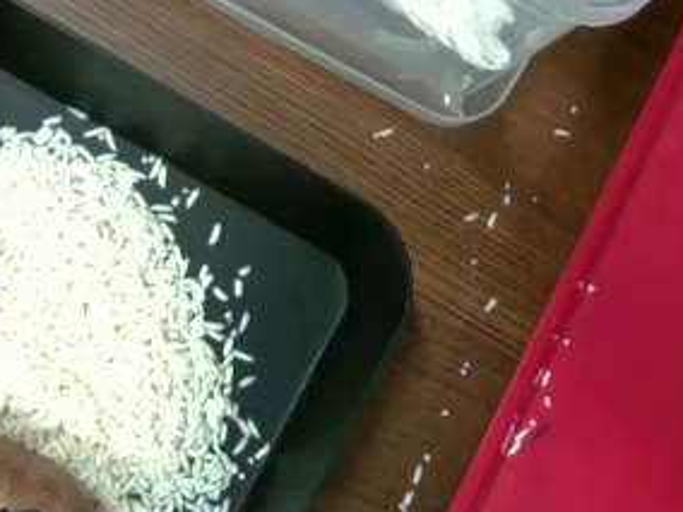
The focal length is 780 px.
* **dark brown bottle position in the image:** not in this picture
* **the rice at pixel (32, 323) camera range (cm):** 23
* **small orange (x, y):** not in view
